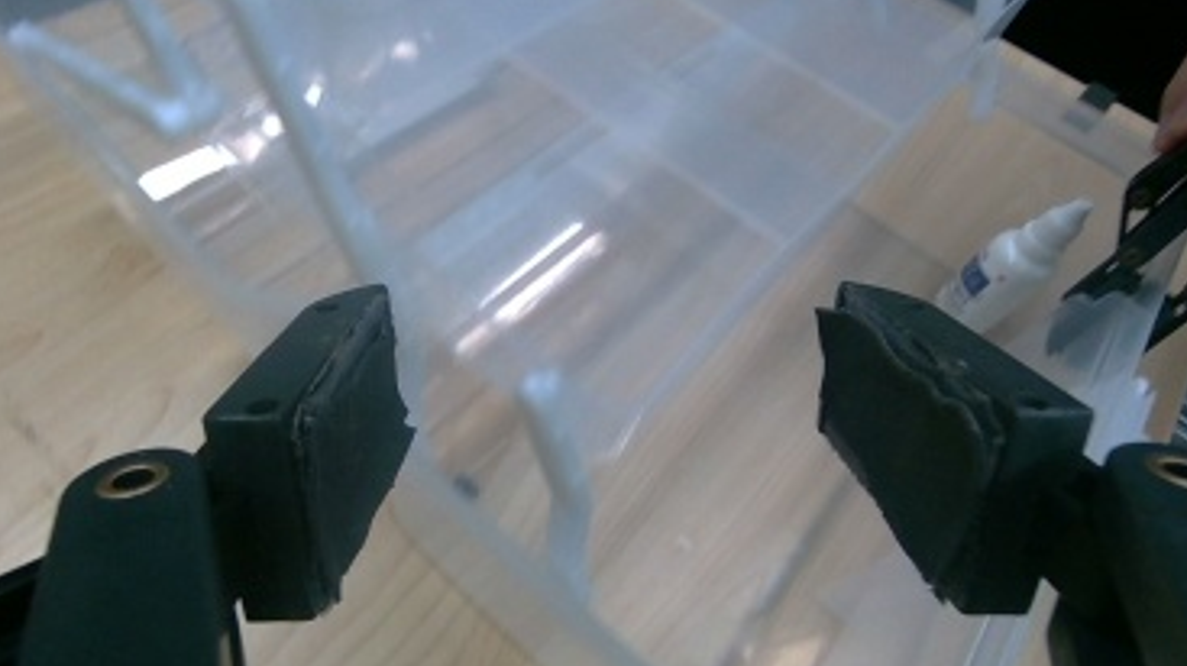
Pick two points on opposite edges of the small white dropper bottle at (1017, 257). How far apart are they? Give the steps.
True span ≈ 3.0 cm
Edges: (998, 238), (1044, 284)
Span in pixels = sqrt((1044 - 998)^2 + (284 - 238)^2) = 65 px
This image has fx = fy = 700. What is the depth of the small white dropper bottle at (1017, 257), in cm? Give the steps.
Depth = focal length * true span / span in pixels = 700 * 3.0 / 65 = 32.3 cm
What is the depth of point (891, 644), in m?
0.274
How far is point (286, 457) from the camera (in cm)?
7.2
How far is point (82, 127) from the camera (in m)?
0.350
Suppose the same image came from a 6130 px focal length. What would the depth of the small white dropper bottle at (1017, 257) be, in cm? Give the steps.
Depth = focal length * true span / span in pixels = 6130 * 3.0 / 65 = 282.9 cm
